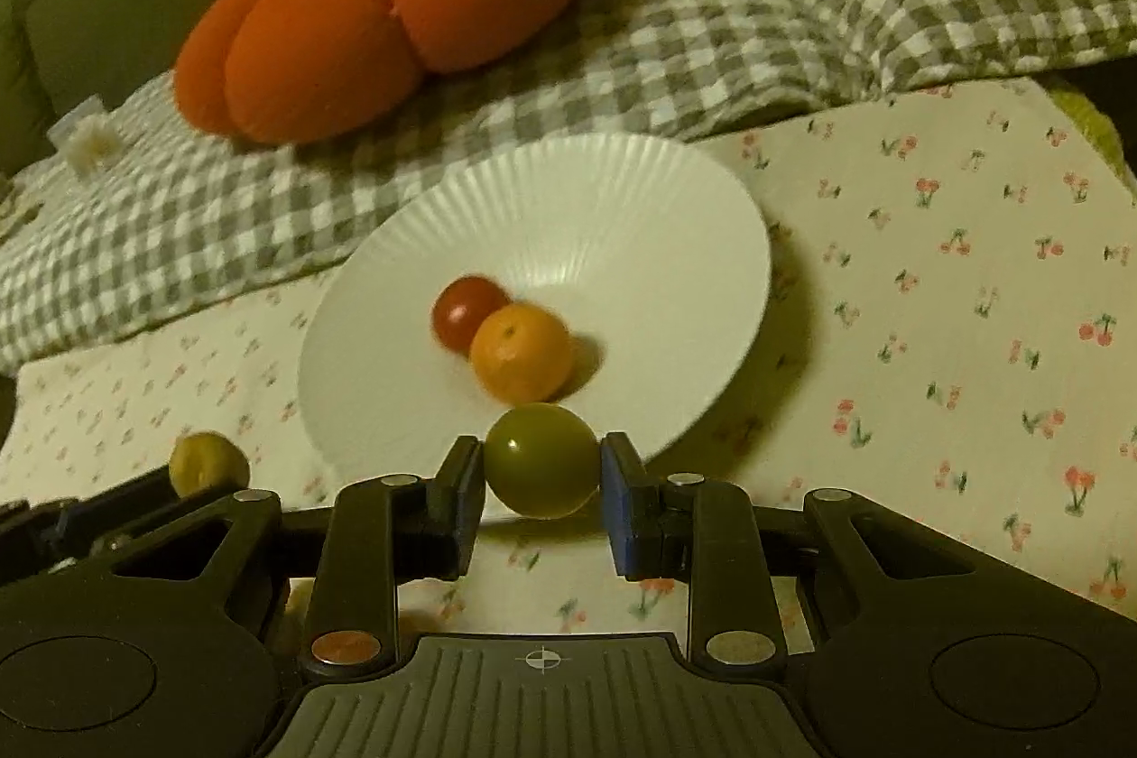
**Determine the distance from the small yellow-green fruit seen at (206, 457) to the orange fruit seen at (522, 351).
A: 20.8 centimetres
B: 12.6 centimetres**
B

**width of the orange fruit seen at (522, 351)?
A: 4.1 centimetres
B: 2.0 centimetres**
A

**Which is the more distant of the red fruit seen at (471, 298) and the small yellow-green fruit seen at (206, 457)?
A: the red fruit
B: the small yellow-green fruit**
A

**What is the Euclidean distance between the red fruit seen at (471, 298) and the white ribbed plate seen at (636, 237)?
A: 8.1 centimetres
B: 4.5 centimetres
C: 2.5 centimetres**
A

**Find the distance between the orange fruit seen at (522, 351) and the camera.
A: 44.6 centimetres
B: 26.2 centimetres**
B

